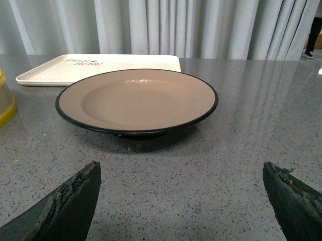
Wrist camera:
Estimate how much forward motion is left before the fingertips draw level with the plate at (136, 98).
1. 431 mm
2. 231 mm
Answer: 2
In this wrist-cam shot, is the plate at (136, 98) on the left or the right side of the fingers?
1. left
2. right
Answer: 1
